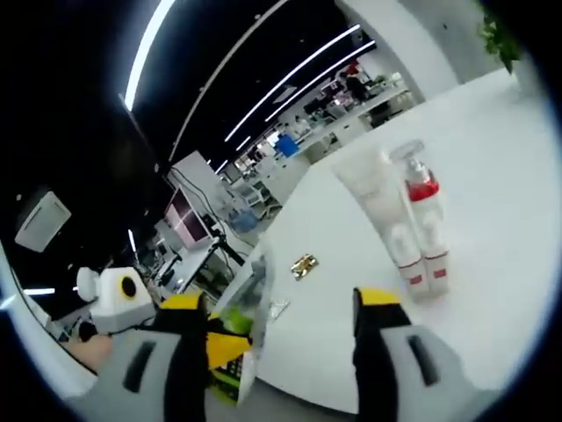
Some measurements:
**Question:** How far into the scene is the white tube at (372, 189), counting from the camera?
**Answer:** 17.1 cm

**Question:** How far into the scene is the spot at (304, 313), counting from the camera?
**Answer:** 28.8 cm

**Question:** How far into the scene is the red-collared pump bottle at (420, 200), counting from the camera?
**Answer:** 14.2 cm

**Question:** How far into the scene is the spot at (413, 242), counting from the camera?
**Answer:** 13.2 cm

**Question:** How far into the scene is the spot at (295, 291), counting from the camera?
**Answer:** 35.4 cm

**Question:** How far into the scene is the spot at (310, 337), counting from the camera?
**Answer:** 23.3 cm

